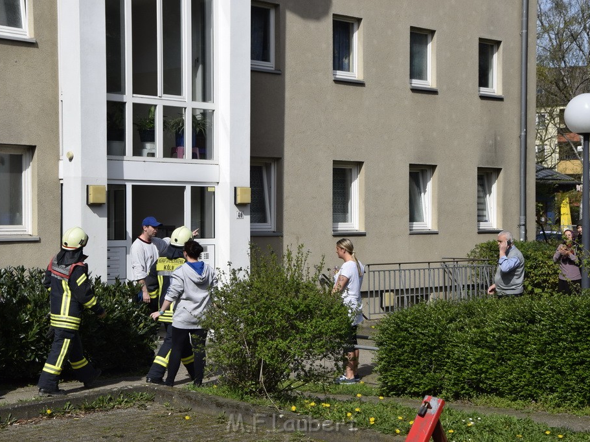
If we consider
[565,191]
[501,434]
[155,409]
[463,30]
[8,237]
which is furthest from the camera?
[565,191]

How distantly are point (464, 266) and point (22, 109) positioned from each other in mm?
9532

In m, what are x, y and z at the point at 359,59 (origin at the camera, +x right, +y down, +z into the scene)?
(1.32, -3.32, 17.44)

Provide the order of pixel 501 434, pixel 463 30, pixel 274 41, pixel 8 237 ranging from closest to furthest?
pixel 501 434 → pixel 8 237 → pixel 274 41 → pixel 463 30

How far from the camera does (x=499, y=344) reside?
8.53 meters

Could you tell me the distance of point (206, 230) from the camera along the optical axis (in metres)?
14.4

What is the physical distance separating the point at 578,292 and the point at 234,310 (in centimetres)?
566

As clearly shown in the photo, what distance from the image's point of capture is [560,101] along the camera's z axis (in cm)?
4249

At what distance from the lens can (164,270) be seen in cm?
1113

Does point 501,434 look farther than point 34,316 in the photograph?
No

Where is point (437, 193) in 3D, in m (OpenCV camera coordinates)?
(3.18, -0.62, 18.89)

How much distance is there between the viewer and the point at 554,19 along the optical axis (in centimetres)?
3949

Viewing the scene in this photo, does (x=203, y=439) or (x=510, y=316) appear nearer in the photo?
(x=203, y=439)

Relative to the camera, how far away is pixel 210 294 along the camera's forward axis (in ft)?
26.9

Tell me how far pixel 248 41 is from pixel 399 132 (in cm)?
493

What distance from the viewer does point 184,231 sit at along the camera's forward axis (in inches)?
434

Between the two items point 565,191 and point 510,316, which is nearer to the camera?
point 510,316

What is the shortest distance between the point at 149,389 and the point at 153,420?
0.86 m

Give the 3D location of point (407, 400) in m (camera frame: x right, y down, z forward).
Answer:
(1.17, 1.88, 8.86)

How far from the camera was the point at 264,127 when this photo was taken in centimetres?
1565

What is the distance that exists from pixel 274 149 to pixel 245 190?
1.86 meters

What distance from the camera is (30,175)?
12.9 m

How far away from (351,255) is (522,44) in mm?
12225
